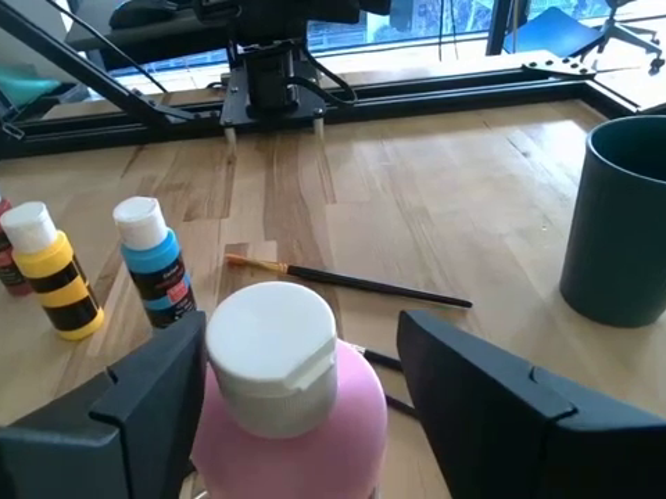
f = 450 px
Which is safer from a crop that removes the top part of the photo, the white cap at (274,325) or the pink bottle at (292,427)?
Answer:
the pink bottle
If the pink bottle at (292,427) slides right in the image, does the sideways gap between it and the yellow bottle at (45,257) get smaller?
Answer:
no
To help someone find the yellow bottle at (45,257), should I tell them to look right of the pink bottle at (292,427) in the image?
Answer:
no
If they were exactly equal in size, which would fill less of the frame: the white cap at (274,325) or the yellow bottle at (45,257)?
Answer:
the yellow bottle
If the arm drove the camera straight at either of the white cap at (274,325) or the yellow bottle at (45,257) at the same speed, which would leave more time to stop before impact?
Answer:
the yellow bottle
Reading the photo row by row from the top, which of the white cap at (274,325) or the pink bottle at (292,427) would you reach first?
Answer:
the white cap
